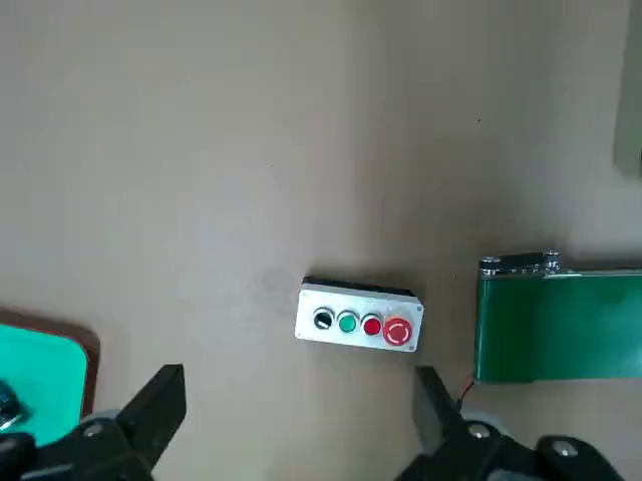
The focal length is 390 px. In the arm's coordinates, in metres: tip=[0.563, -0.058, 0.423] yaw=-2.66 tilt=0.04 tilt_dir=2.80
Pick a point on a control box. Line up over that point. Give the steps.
Control box: at (359, 315)
Spot straight below the gripper: (313, 235)
Gap right in the image ≈ 0.061 m
Gap up in the image ≈ -0.101 m
Image right, in the arm's axes = (cos(yaw), sin(yaw)) = (cos(-2.66), sin(-2.66)) = (-0.886, -0.463)
Image up, in the arm's axes = (-sin(yaw), cos(yaw)) = (0.463, -0.886)
Move = gap right · image right + gap up · image up = 0.061 · (-0.886, -0.463) + (-0.101) · (0.463, -0.886) = (-0.101, 0.061) m
Target = tip + move = (0.563, -0.058) + (-0.101, 0.061) = (0.462, 0.003) m
Distance to move = √((-0.101)² + 0.061²) = 0.118 m
Lined up before the move (within 0.02 m)? 0.118 ≥ 0.02, so no
